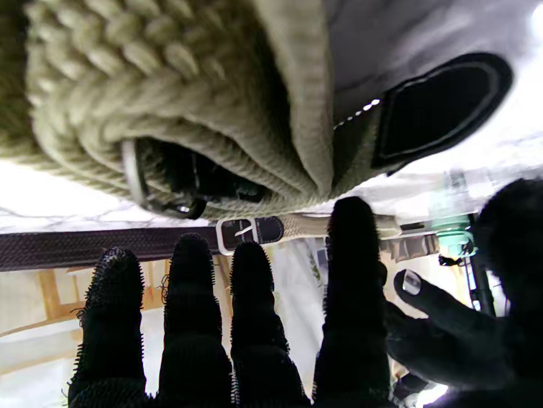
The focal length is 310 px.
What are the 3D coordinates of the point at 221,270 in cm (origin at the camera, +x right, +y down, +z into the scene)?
(-15.4, 20.4, 94.2)

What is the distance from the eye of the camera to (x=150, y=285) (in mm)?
728

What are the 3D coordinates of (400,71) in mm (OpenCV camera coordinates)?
(41, -42, 100)

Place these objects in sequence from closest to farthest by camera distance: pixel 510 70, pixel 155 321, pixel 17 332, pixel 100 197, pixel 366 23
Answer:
1. pixel 366 23
2. pixel 510 70
3. pixel 100 197
4. pixel 17 332
5. pixel 155 321

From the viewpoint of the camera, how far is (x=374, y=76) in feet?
0.33

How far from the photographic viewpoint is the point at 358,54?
8.9cm

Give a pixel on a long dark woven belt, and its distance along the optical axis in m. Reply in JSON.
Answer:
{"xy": [48, 246], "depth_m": 0.294}

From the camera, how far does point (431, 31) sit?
8.4 centimetres

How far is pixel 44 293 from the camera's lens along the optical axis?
0.55 meters

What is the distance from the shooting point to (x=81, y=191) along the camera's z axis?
18.2cm

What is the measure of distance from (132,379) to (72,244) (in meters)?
0.27

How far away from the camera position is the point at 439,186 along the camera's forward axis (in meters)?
0.33

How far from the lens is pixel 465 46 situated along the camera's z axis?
92 millimetres

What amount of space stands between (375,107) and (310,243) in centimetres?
138.9

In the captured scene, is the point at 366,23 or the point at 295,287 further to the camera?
the point at 295,287

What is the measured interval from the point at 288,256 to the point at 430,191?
992mm

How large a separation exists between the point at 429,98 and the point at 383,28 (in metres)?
0.03

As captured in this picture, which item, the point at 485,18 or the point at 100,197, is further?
the point at 100,197
